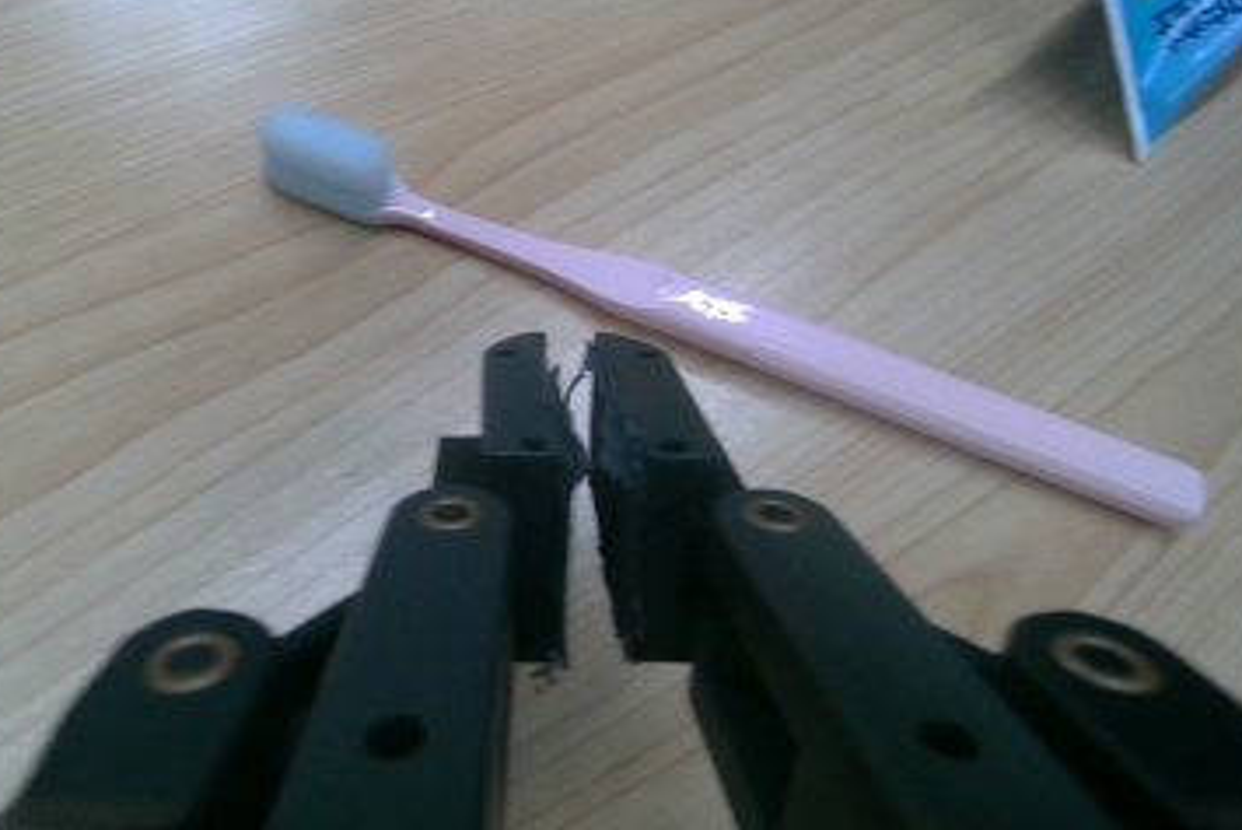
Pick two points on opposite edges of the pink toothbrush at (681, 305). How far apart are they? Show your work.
Real size ≈ 18.9 cm
Edge pixels: (264, 138), (1203, 514)
Size in the image = sqrt((1203 - 264)^2 + (514 - 138)^2) = 1011 px
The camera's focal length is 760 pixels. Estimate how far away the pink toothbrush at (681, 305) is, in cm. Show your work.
Depth = focal length * real size / size in the image = 760 * 18.9 / 1011 = 14.2 cm
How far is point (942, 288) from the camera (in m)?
0.161
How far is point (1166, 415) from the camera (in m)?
0.152
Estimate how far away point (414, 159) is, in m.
0.163
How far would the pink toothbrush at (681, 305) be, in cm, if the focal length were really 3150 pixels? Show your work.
Depth = focal length * real size / size in the image = 3150 * 18.9 / 1011 = 58.9 cm
